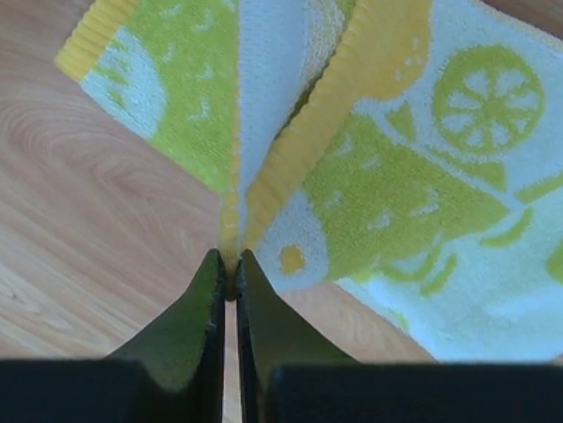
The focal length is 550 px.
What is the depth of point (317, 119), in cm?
20.1
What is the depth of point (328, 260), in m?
0.24
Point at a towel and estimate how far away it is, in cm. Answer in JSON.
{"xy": [406, 145], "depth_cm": 22.1}
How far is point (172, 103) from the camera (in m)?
0.23
